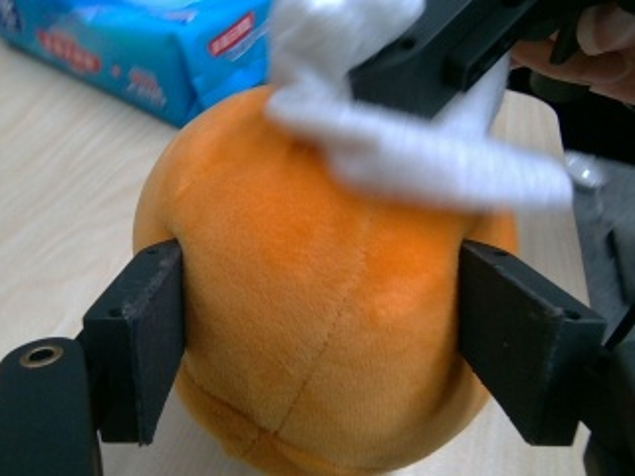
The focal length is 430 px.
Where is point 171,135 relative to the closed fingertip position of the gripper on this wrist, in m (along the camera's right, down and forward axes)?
(-0.094, -0.073, 0.157)

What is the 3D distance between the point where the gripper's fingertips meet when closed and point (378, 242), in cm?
2.4

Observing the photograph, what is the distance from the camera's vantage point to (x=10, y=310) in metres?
0.172

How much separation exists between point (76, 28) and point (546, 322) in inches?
11.98

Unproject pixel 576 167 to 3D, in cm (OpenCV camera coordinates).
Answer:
(84.1, -23.0, 147.3)

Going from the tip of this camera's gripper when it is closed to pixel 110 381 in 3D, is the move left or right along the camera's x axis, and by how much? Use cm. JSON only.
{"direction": "left", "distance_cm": 3.2}

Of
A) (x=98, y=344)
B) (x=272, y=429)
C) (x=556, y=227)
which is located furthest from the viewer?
(x=556, y=227)

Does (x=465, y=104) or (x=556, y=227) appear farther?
(x=556, y=227)

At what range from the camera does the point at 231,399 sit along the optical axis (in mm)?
85

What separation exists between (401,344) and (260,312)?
0.107 feet

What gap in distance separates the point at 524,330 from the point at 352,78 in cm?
5.4

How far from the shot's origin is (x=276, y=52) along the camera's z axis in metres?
0.082

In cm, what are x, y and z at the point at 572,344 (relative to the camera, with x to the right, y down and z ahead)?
(3.9, 1.6, 6.9)

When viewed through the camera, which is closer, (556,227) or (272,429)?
(272,429)

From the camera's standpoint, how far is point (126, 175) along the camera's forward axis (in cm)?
23.9

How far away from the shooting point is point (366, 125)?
0.282 ft

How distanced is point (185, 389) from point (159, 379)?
0.067 feet

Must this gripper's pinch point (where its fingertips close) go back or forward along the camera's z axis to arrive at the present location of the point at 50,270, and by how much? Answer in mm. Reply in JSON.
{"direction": "forward", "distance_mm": 75}

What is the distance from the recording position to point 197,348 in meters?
0.085

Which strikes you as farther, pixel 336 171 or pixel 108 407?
pixel 336 171

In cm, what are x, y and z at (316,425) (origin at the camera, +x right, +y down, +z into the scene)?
(0.0, 4.0, 9.3)

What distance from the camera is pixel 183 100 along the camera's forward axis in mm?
258

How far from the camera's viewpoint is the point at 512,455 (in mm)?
171

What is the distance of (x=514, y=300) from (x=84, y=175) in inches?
9.17

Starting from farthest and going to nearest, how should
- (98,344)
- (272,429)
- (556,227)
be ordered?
(556,227) > (272,429) > (98,344)

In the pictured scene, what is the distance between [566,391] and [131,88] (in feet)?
0.923

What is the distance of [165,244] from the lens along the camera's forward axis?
0.281ft
